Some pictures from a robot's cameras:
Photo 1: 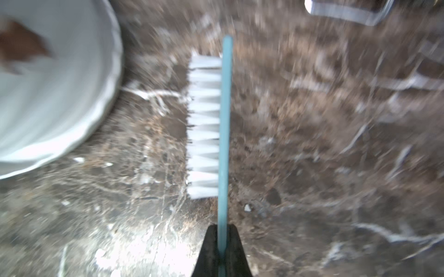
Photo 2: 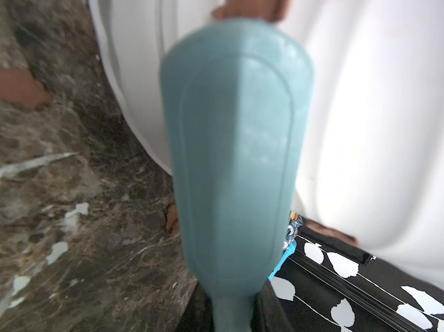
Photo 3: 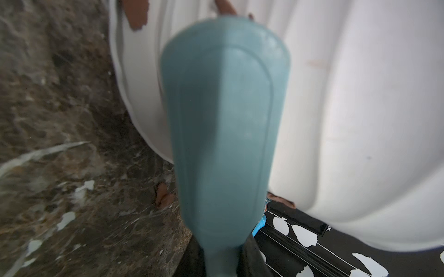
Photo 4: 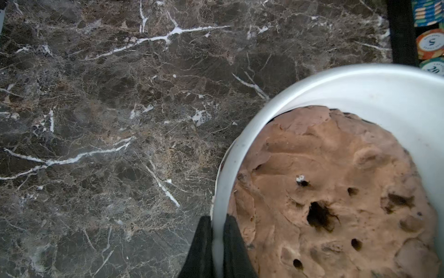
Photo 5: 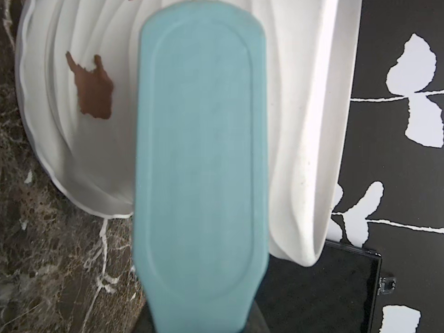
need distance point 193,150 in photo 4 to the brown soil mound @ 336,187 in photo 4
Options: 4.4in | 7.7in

7.7in

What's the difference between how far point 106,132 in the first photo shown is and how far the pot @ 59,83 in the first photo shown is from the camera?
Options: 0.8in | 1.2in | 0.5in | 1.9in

1.9in

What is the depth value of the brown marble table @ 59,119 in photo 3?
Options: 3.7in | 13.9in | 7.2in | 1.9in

3.7in

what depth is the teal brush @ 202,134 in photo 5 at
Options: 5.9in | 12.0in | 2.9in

2.9in

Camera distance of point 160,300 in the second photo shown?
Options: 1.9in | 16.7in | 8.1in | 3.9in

8.1in

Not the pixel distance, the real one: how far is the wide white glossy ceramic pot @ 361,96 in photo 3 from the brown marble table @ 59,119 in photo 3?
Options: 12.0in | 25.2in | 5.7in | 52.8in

5.7in

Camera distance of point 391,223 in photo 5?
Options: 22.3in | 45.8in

22.3in

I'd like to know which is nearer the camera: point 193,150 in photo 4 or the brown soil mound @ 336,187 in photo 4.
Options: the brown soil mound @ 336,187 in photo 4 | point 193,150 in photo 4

the brown soil mound @ 336,187 in photo 4

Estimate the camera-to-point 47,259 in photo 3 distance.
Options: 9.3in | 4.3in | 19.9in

4.3in

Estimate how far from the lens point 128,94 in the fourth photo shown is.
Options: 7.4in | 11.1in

11.1in

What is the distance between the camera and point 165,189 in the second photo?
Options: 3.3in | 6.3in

6.3in

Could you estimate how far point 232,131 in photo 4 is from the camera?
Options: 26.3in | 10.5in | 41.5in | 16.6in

10.5in

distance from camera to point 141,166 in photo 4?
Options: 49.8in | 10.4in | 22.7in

10.4in

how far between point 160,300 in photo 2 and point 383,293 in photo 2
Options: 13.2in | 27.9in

27.9in

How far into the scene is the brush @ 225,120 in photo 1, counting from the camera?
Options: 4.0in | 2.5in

2.5in

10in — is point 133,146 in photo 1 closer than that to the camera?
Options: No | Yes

Yes

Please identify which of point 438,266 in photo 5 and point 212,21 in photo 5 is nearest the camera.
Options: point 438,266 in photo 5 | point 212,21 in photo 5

point 212,21 in photo 5

